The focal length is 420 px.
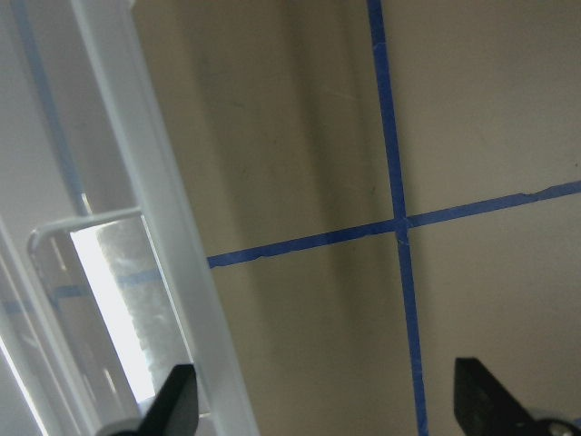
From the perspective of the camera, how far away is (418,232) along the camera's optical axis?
1.122 ft

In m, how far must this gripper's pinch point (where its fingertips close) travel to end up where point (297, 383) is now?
0.225

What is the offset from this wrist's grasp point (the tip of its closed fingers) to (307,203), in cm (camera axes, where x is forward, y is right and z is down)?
(16.7, 0.0, -6.9)

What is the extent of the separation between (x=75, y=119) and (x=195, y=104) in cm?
8.4

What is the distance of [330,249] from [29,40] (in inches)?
10.15

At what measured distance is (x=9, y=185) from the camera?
30.1 centimetres

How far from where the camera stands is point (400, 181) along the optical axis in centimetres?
32.9

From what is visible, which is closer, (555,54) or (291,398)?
(555,54)

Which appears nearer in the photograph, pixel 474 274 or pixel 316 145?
pixel 316 145

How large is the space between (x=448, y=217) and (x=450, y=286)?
6.1 centimetres

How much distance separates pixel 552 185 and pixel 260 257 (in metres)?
0.243

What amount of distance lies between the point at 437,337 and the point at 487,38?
244 millimetres

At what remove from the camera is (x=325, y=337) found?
35.8 cm

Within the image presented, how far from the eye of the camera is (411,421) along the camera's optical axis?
1.279ft

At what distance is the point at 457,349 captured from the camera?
0.374 metres

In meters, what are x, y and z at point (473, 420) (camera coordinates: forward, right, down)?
(0.131, 0.056, 0.063)

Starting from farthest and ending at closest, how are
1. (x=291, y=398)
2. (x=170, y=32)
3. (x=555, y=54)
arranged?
(x=291, y=398) → (x=555, y=54) → (x=170, y=32)

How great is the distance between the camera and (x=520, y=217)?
347mm

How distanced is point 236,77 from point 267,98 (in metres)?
0.026

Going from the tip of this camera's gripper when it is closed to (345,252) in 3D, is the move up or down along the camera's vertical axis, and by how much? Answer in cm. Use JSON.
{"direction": "up", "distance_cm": 2.9}

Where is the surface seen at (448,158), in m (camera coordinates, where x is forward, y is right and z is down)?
(0.328, 0.122, -0.046)

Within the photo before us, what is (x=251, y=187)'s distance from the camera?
320 millimetres

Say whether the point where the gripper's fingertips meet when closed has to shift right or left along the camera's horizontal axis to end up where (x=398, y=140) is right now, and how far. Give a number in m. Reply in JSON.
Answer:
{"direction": "right", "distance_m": 0.068}

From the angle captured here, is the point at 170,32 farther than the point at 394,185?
No

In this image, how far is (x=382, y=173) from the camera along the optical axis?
0.327m

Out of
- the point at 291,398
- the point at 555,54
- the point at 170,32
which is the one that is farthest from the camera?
the point at 291,398

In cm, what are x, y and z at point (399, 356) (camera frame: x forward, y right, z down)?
(37.1, 9.4, 12.1)
